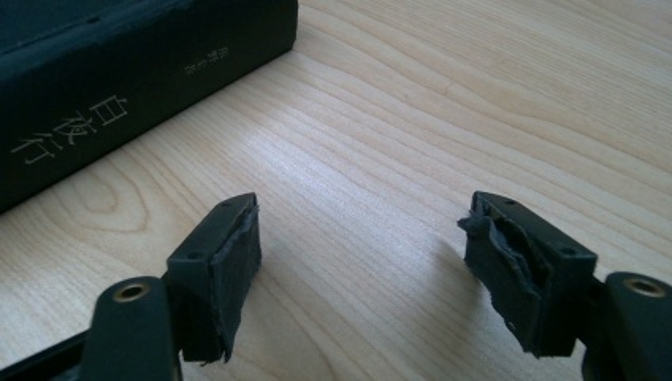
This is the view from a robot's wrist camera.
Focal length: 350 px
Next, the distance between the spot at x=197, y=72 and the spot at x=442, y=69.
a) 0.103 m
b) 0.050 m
a
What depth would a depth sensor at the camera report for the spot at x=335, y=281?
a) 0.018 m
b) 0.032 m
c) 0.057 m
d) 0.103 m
d
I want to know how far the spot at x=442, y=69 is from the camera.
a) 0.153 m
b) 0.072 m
a
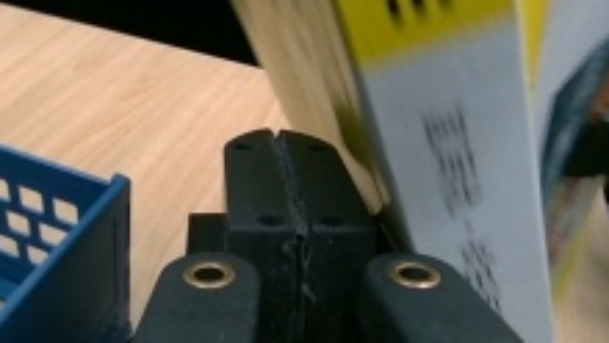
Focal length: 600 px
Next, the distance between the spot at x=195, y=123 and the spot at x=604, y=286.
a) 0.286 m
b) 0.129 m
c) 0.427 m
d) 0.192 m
a
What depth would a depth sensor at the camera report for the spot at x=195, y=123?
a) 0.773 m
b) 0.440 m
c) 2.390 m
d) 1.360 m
b
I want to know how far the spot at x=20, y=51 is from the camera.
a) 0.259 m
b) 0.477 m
b
